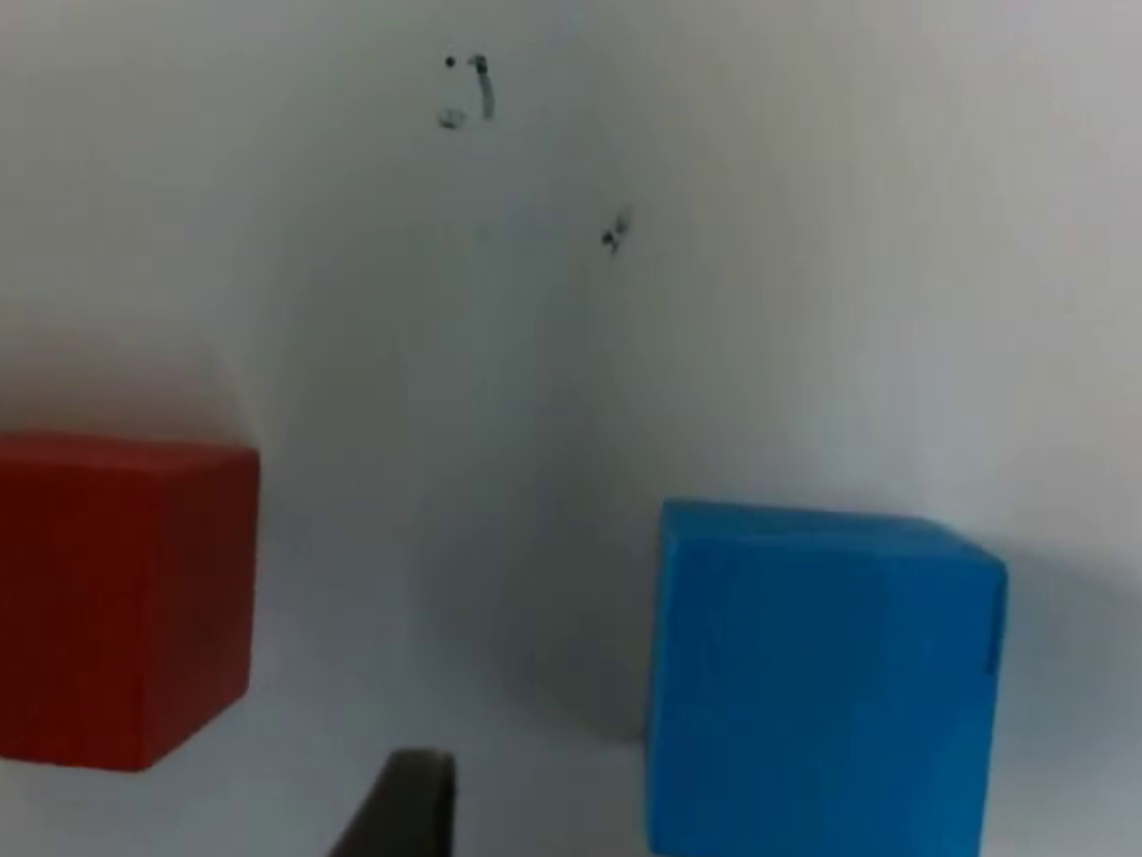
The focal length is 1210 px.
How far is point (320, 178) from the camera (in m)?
0.234
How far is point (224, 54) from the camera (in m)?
0.234
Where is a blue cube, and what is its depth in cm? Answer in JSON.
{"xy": [823, 690], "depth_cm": 18.2}
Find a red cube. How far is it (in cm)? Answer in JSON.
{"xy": [54, 602], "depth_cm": 19.4}
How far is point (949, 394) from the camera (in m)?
0.223
